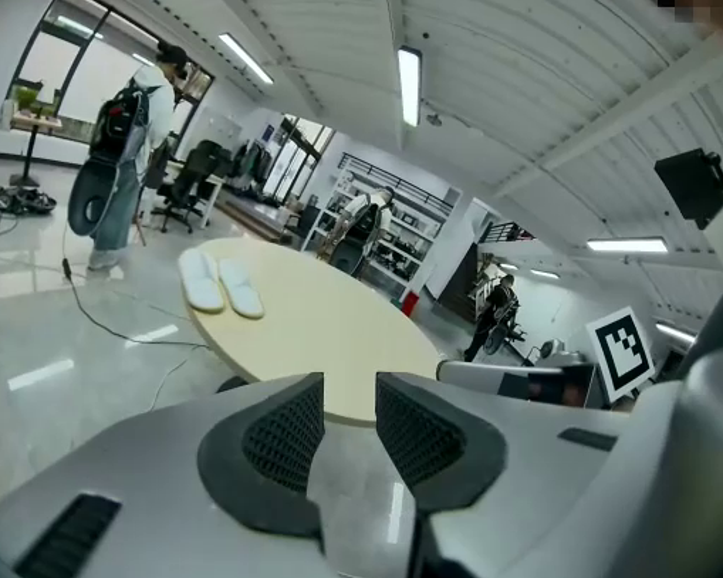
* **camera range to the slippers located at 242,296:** 476 mm
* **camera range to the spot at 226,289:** 469 mm
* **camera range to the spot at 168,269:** 1446 mm
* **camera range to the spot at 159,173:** 1277 mm
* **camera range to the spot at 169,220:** 2099 mm
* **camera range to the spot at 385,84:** 2090 mm
